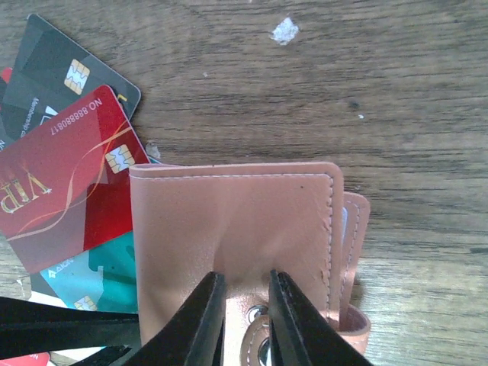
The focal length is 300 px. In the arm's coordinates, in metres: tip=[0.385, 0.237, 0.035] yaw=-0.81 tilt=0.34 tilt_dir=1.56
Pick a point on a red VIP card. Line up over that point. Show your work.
Red VIP card: pixel (65, 192)
Going straight down, the gripper lands at: (247, 290)
Offset right in the image ≈ -0.085 m
Offset up in the image ≈ 0.024 m
Image right, in the arm's axes = (cos(yaw), sin(yaw)) = (cos(-0.81), sin(-0.81)) = (0.689, -0.724)
Image up, in the arm's axes = (-sin(yaw), cos(yaw)) = (0.724, 0.689)
Move = offset right · image right + offset up · image up = -0.085 · (0.689, -0.724) + 0.024 · (0.724, 0.689) = (-0.041, 0.078) m
Target = tip + move = (0.385, 0.237) + (-0.041, 0.078) = (0.344, 0.315) m
Distance to move = √((-0.041)² + 0.078²) = 0.088 m
Already lined up (within 0.02 m)? 0.088 ≥ 0.02, so no
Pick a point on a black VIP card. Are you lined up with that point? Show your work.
Black VIP card: pixel (55, 72)
Going straight down, the gripper lands at: (247, 290)
Offset right in the image ≈ -0.082 m
Offset up in the image ≈ 0.072 m
Image right, in the arm's axes = (cos(yaw), sin(yaw)) = (cos(-0.81), sin(-0.81)) = (0.689, -0.724)
Image up, in the arm's axes = (-sin(yaw), cos(yaw)) = (0.724, 0.689)
Move = offset right · image right + offset up · image up = -0.082 · (0.689, -0.724) + 0.072 · (0.724, 0.689) = (-0.004, 0.109) m
Target = tip + move = (0.385, 0.237) + (-0.004, 0.109) = (0.381, 0.346) m
Distance to move = √((-0.004)² + 0.109²) = 0.109 m
Lined up (within 0.02 m)? 0.109 ≥ 0.02, so no
